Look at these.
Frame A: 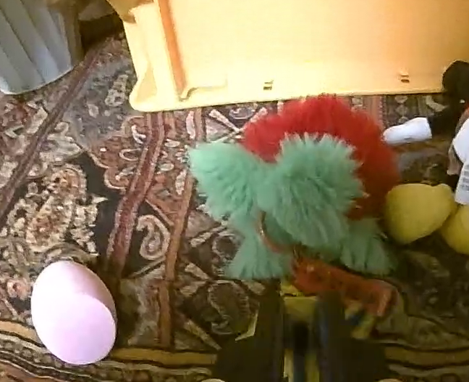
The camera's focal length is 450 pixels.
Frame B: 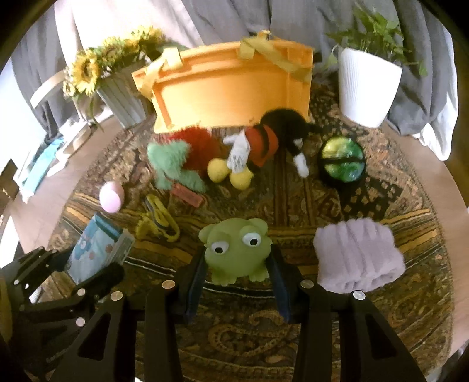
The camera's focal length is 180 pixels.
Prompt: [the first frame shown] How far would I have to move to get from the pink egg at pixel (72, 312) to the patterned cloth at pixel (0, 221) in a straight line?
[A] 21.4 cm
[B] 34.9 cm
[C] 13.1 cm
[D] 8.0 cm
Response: C

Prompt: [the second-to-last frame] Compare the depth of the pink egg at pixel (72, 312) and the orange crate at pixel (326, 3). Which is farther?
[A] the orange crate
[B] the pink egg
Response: A

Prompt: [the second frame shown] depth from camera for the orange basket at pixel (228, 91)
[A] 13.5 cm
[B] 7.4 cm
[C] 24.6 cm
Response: C

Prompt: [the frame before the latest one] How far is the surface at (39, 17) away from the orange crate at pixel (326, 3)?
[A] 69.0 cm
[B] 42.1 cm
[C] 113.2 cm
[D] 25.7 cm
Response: D

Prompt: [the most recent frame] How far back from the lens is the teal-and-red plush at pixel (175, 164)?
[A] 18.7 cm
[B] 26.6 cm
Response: A

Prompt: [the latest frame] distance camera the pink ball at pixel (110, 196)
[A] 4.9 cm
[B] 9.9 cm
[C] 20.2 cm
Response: C

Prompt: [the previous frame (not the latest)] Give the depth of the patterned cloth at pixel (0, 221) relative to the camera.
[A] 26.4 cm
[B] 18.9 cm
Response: A

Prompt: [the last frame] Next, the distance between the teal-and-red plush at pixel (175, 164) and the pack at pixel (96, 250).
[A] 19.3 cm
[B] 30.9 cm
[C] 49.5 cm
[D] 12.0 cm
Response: D

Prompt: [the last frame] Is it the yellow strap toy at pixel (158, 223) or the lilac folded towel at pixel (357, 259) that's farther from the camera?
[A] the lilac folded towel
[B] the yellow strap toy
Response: B

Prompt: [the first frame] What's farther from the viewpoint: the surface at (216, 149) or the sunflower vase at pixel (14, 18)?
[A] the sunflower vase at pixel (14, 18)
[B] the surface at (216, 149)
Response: A

